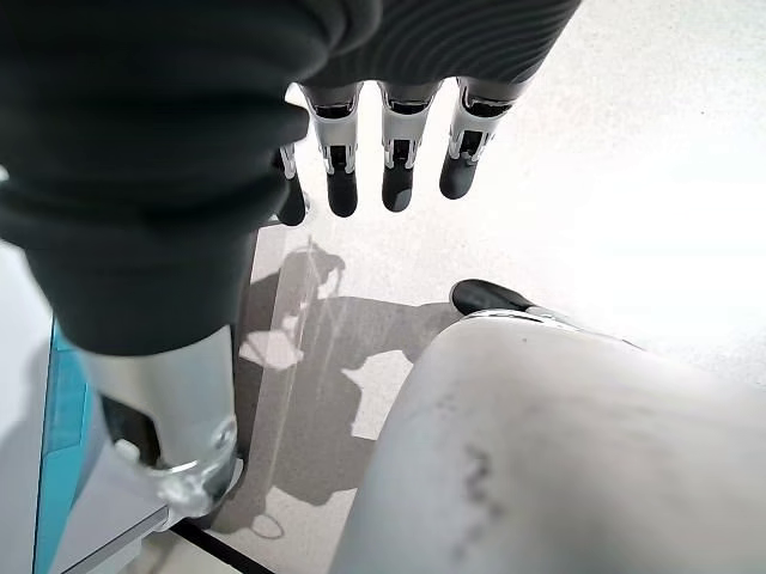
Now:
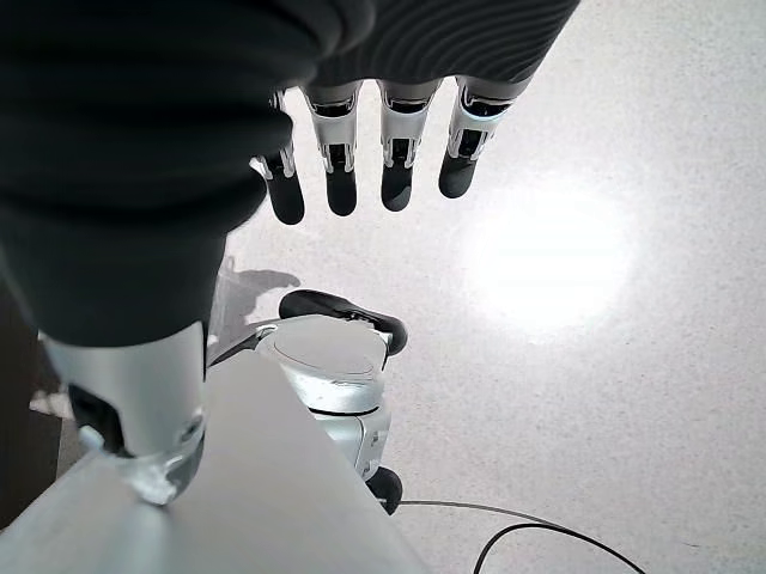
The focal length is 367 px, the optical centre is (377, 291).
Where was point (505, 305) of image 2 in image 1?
[697, 313]
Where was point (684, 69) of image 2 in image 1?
out of view
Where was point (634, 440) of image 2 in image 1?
out of view
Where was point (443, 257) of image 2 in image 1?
[627, 259]
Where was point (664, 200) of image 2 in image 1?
out of view
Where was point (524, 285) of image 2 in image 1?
[723, 294]
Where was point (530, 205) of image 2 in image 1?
[740, 208]
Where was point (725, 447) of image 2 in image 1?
out of view
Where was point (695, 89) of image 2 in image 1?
out of view
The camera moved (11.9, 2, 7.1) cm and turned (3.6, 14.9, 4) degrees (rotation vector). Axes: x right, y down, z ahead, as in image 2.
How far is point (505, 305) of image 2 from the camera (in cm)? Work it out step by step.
Same point in image 1: (697, 313)
Lens distortion: small
Corrected for the turn = (697, 313) rotated by (-3.6, -14.9, -4) degrees = (560, 315)
Shift in x = 560 − 505 = 55 px
Pixels from centre = 560 − 377 = 183 px
Depth = (focal length × move right − pixels from centre × move ahead) / shift = (367 × 11.9 − 183 × 7.1) / 55 = (4367.3 − 1299.3) / 55 = 3068 / 55 = 55.8 cm
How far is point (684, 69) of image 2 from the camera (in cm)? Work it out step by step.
Same point in image 1: out of view, so can't triangulate
Depth by eye ≈ 53.7 cm
